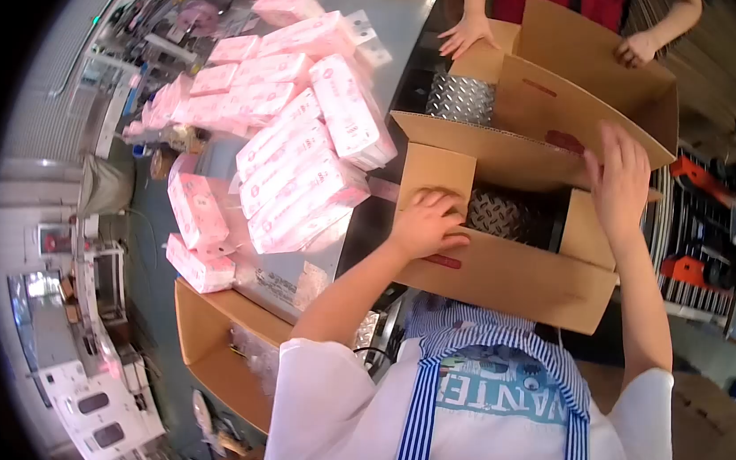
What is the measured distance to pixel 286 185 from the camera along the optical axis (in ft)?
1.75

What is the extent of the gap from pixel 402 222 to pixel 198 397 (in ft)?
11.38

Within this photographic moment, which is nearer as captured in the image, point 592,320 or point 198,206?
point 592,320

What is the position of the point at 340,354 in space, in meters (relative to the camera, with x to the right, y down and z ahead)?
(-0.037, 0.150, 0.306)

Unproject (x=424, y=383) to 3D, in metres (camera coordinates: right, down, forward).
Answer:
(0.050, 0.146, 0.227)

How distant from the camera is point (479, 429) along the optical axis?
166mm

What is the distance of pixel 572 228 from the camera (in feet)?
1.25

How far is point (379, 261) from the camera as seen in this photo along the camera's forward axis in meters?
0.41

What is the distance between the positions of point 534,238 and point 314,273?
0.65 metres

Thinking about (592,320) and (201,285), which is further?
(201,285)

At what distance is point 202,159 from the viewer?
1539 mm

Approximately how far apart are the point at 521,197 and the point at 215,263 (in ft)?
3.03

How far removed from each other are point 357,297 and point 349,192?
0.733ft

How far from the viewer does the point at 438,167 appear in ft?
1.56

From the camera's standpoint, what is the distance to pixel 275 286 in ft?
2.29

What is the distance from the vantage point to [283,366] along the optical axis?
288 millimetres

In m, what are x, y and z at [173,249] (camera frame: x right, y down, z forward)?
(-0.629, 0.049, 0.711)

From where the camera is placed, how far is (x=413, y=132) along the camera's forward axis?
481 millimetres

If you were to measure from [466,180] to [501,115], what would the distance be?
0.38 metres

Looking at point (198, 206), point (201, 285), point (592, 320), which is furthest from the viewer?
point (198, 206)

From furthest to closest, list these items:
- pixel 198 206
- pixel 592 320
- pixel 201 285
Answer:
pixel 198 206
pixel 201 285
pixel 592 320

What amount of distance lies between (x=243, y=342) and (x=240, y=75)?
93.4 centimetres
